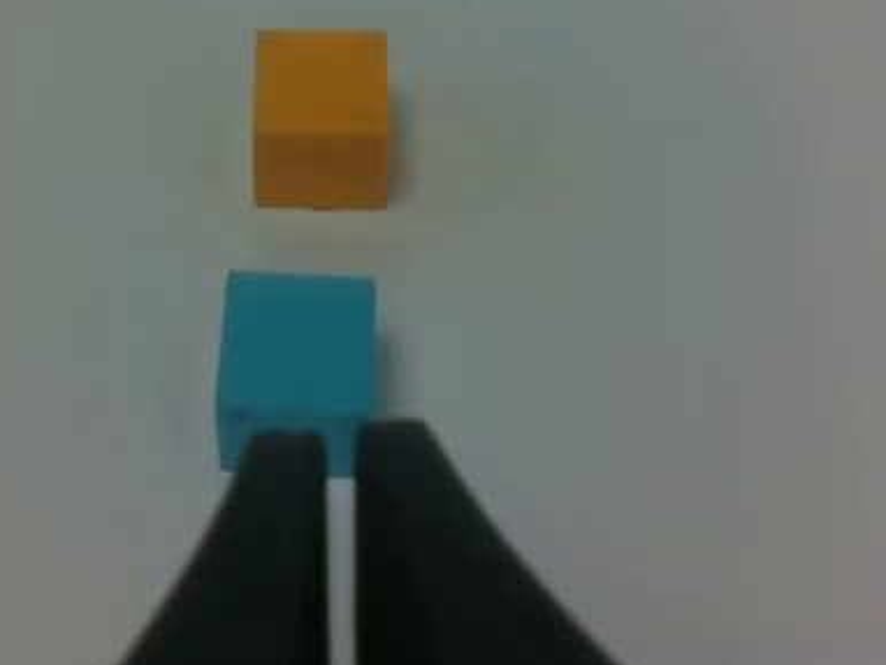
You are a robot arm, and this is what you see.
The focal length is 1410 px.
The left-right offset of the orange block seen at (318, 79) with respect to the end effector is 1.8 centimetres to the right.
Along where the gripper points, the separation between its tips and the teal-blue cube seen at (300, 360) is 21.9 centimetres.
